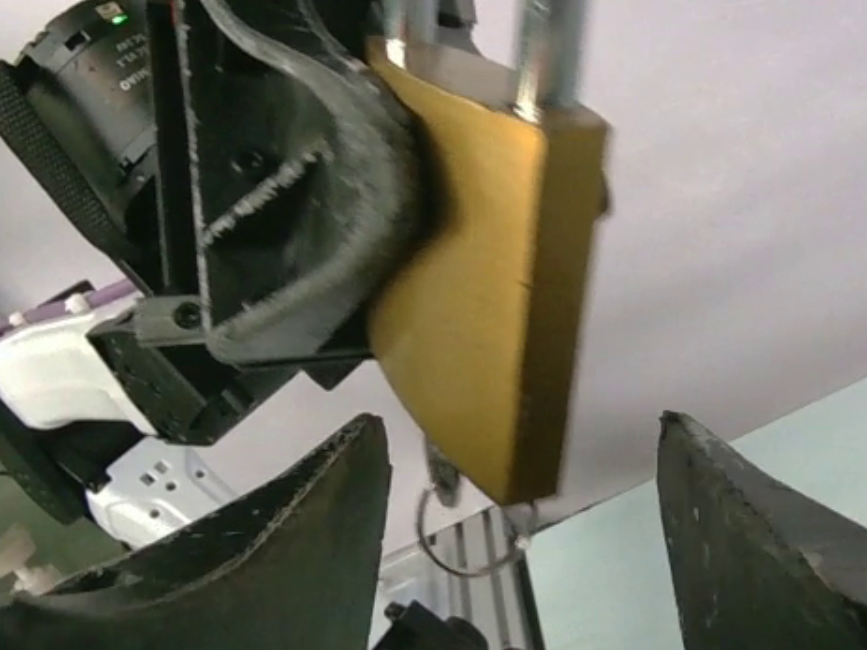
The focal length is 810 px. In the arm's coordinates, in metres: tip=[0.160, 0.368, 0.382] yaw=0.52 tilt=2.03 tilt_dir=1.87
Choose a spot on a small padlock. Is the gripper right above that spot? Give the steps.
Small padlock: pixel (476, 308)
Where the gripper would land: (522, 431)
Offset right in the picture ~ 0.010 m (measured in the arm's xy plane; from this camera angle, the point appears left of the landing spot)
Offset up in the picture ~ -0.038 m (measured in the arm's xy plane; from this camera angle, the point appears above the landing spot)
Picture right, in the arm's axes = (cos(yaw), sin(yaw)) = (cos(0.52), sin(0.52)) = (0.868, 0.497)
Picture up, in the arm's axes = (-sin(yaw), cos(yaw)) = (-0.497, 0.868)
Move = offset right * picture right + offset up * picture up = 0.010 * (0.868, 0.497) + (-0.038) * (-0.497, 0.868) = (0.028, -0.028) m
Target = tip + move = (0.160, 0.368) + (0.028, -0.028) = (0.188, 0.340) m
Distance to move = sqrt(0.028**2 + (-0.028)**2) = 0.040 m
Lined up (within 0.02 m)? 0.040 >= 0.02, so no
